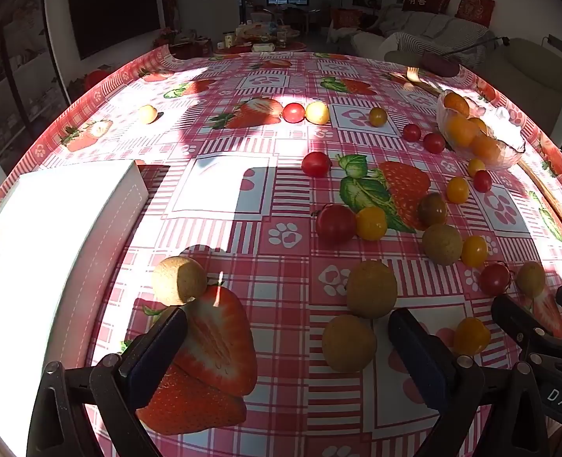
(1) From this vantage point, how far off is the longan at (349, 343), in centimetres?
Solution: approx. 8.5 cm
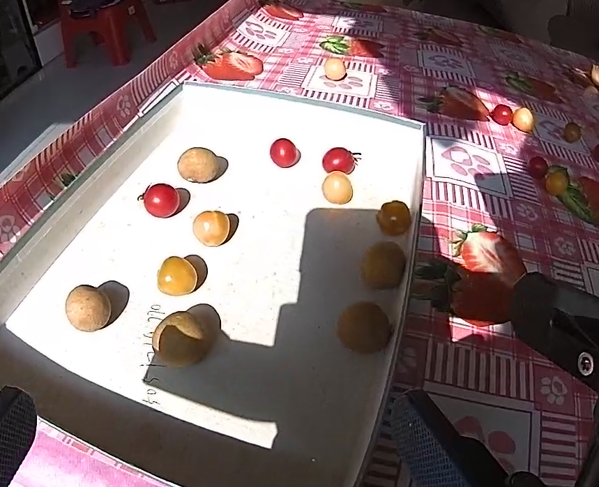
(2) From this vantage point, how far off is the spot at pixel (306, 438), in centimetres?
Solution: approx. 17.7 cm
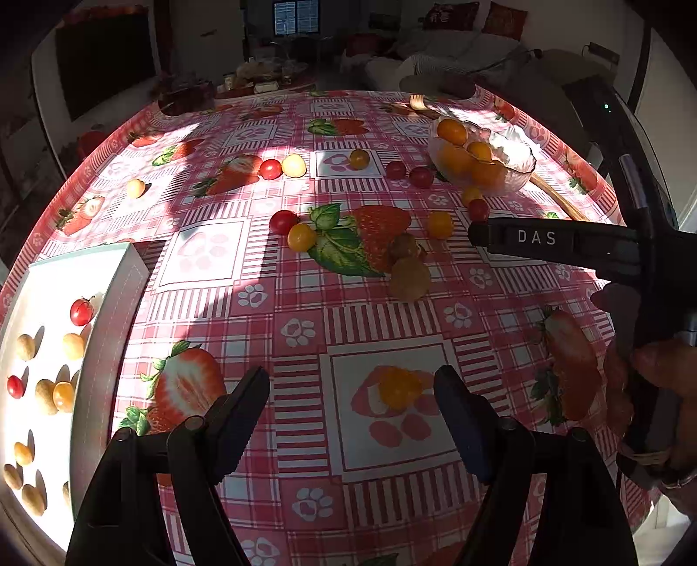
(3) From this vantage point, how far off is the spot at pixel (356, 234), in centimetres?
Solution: approx. 19.4 cm
